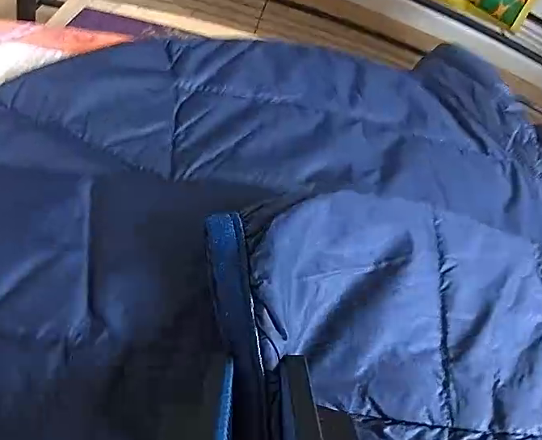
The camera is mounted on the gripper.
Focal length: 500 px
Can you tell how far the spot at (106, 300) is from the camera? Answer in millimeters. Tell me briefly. Measured from the camera, the spot at (106, 300) is 143 millimeters away.
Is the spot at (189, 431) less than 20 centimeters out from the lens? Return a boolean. True
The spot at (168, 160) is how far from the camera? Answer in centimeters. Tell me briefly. The spot at (168, 160) appears at a camera distance of 19.0 centimeters.
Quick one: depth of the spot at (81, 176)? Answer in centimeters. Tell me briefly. The camera is separated from the spot at (81, 176) by 17.3 centimeters.
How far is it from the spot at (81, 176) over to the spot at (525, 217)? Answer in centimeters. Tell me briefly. The Euclidean distance from the spot at (81, 176) to the spot at (525, 217) measures 19.9 centimeters.
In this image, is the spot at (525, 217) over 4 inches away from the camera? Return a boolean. True
